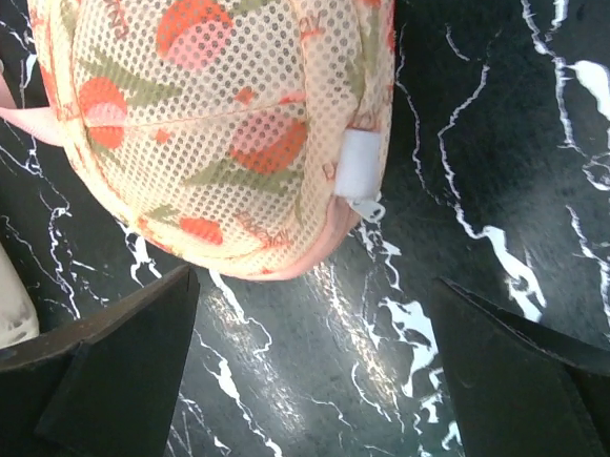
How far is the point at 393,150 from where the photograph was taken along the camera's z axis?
0.188 metres

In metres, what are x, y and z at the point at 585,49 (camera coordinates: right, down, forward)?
(0.108, -0.069, 0.156)

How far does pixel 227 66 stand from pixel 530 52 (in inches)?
4.68

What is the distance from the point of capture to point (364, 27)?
12.8 centimetres

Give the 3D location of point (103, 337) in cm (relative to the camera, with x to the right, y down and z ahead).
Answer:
(-4.4, 2.4, 9.1)

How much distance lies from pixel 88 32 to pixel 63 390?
0.134m

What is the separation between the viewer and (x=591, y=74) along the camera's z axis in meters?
0.157

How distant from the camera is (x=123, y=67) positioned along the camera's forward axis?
0.150 meters

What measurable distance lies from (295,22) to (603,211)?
0.479 feet

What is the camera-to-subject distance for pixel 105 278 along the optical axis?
0.263 meters

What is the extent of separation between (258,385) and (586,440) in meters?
0.210

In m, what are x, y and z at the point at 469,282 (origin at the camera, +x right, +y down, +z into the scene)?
(0.078, 0.026, 0.194)

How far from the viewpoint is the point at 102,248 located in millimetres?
256

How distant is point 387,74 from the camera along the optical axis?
0.447 ft

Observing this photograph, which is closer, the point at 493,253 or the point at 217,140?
the point at 217,140

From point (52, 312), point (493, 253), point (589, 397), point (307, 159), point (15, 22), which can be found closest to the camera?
point (589, 397)

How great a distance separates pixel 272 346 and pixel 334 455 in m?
0.080

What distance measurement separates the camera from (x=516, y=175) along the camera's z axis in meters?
0.175

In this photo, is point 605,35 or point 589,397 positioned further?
point 605,35

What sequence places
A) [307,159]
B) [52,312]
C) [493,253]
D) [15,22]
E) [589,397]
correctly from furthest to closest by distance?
[52,312]
[15,22]
[493,253]
[307,159]
[589,397]

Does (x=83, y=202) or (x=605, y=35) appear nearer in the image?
(x=605, y=35)

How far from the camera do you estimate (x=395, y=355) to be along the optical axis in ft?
0.710

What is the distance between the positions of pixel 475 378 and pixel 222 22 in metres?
0.132
